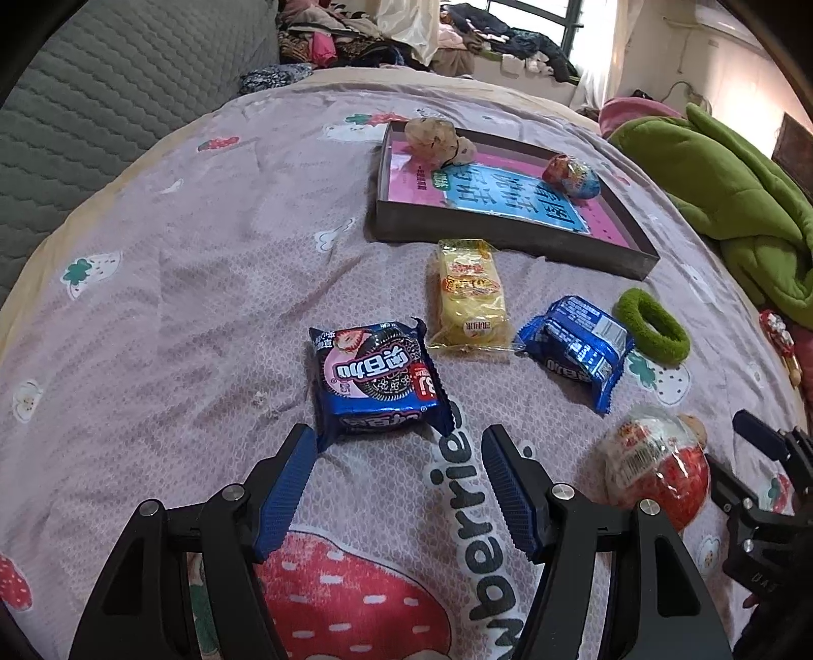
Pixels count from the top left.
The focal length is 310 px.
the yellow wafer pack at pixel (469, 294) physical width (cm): 4.0
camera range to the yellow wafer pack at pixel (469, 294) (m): 0.183
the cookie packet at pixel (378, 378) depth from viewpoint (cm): 14.3
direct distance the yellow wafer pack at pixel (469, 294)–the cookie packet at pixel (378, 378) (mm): 80
